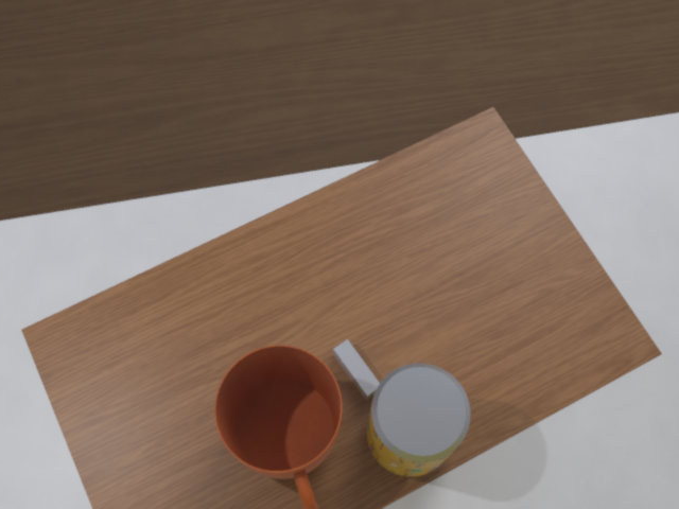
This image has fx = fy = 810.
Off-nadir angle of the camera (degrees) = 21
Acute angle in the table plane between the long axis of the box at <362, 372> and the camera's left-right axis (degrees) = 55
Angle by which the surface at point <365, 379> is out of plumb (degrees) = 90
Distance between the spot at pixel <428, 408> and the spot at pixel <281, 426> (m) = 0.15
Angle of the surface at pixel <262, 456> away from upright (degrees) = 90
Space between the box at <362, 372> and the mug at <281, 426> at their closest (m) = 0.03
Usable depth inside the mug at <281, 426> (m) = 0.10
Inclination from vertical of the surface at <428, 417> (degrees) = 90
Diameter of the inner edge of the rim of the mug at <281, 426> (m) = 0.09
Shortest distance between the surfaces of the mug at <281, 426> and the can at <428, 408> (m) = 0.02
